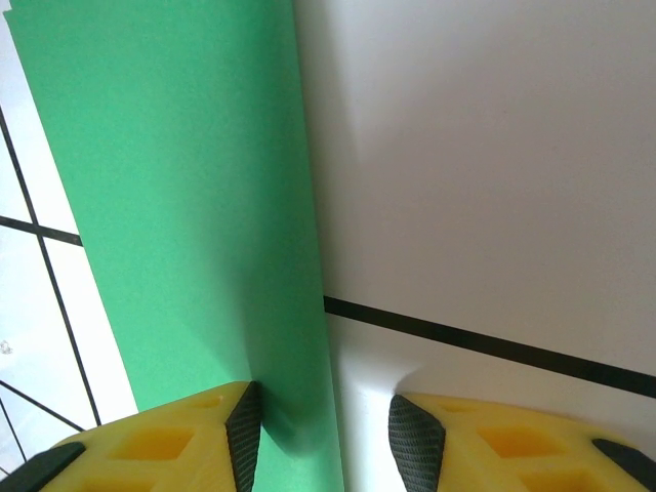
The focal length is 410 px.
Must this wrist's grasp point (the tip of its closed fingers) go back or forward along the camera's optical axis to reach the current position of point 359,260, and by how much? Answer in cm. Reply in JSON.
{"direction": "back", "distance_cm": 2.1}

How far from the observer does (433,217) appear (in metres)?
0.06

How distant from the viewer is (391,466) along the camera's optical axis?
89 millimetres

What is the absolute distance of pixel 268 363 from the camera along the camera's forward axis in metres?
0.09

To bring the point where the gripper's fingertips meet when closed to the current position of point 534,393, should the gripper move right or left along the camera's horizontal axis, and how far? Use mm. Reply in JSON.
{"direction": "right", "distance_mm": 32}

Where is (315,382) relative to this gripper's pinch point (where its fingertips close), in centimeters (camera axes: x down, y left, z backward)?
(-0.8, 0.5, 1.1)

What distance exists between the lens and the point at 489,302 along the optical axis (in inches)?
2.51

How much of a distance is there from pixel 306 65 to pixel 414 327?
47mm

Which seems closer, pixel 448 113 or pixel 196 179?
pixel 448 113

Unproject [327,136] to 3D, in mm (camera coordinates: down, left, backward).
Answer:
(-19, 0, -66)

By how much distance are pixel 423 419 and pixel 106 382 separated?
0.12 metres

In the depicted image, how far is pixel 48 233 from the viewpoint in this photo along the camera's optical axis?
0.12 m

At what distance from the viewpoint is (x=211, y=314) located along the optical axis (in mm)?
89

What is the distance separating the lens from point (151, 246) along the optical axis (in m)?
0.09

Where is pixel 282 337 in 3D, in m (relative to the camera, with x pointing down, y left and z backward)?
(0.017, 0.009, -0.080)

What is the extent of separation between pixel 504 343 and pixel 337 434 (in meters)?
0.05

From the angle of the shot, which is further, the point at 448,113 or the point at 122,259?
the point at 122,259

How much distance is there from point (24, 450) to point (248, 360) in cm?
23.1

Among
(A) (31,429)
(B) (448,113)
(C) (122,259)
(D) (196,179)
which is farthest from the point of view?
(A) (31,429)

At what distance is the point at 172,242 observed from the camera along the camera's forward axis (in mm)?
87

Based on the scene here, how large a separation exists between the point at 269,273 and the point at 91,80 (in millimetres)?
54

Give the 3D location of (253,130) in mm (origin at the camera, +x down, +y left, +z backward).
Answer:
(-19, 12, -65)

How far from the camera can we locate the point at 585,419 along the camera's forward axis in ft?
0.21

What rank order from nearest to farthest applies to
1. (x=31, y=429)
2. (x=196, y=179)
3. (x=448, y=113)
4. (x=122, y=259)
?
(x=448, y=113) < (x=196, y=179) < (x=122, y=259) < (x=31, y=429)

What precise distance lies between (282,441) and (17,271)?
0.12 metres

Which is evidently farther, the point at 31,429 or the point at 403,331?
the point at 31,429

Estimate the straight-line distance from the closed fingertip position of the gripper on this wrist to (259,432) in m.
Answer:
0.02
